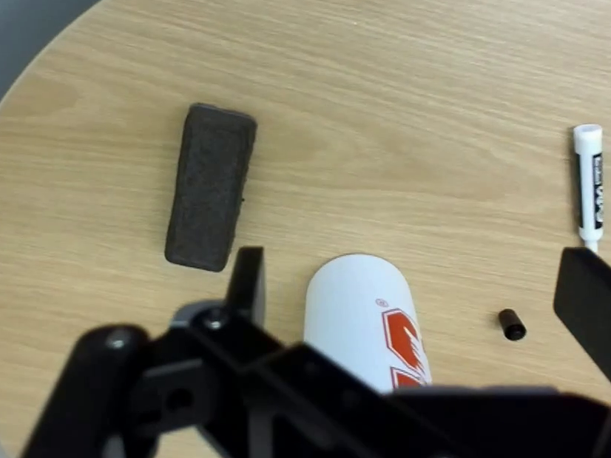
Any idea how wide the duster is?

Maybe 5.1 cm.

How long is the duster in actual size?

I'd guess 12.9 cm.

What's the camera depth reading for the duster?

Around 40.5 cm.

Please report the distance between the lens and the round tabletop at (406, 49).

The round tabletop sits about 38.7 cm away.

